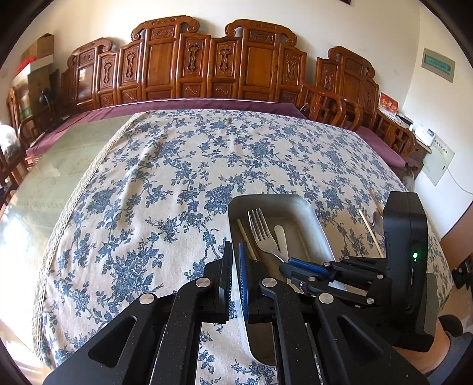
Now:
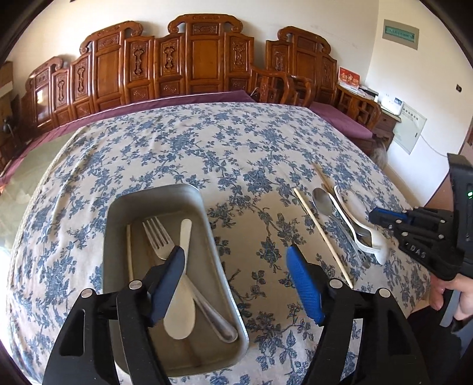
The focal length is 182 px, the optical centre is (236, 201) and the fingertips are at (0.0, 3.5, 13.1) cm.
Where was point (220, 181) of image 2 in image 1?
[305, 195]
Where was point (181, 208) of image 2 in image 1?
[282, 215]
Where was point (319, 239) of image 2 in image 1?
[376, 253]
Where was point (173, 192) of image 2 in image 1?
[284, 200]
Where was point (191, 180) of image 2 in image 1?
[281, 190]
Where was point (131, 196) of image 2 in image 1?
[246, 198]
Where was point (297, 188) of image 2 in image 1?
[360, 209]
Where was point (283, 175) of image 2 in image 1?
[349, 197]
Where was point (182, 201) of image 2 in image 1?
[286, 209]
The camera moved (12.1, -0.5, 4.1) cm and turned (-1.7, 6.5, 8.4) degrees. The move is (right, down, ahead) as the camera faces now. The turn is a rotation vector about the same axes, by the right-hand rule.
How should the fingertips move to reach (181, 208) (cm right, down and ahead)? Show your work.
Match in image 1: (282, 215)
Lens distortion: small
Without the rotation = (282, 215) rotated by (1.7, -6.5, -8.4) degrees = (262, 204)
Parallax in x = 262 - 181 = 81 px
Pixels from centre = 262 - 236 = 26 px
Depth = (focal length · move right - pixels from centre · move ahead) / parallax = (182 · 12.1 - 26 · 4.1) / 81 = (2202.2 - 106.6) / 81 = 2095.6 / 81 = 25.9 cm
Right of the camera ≈ -8.0 cm
Down from the camera ≈ 1.0 cm
Offset = (right, down, depth) - fingertips = (-8.0, 1.0, 25.9) - (0.0, 3.5, 13.1) = (-8.0, -2.5, 12.8) cm
Would closing now pinch that exact spot? no
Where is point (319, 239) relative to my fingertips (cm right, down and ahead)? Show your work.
Match in image 1: (376, 253)
Lens distortion: too large to triangulate
Estimated depth ≈ 25.0 cm
Right of the camera ≈ 12.5 cm
Down from the camera ≈ 5.7 cm
Offset = (right, down, depth) - fingertips = (12.5, 5.7, 25.0) - (0.0, 3.5, 13.1) = (12.5, 2.2, 11.9) cm
Would closing now pinch that exact spot? no
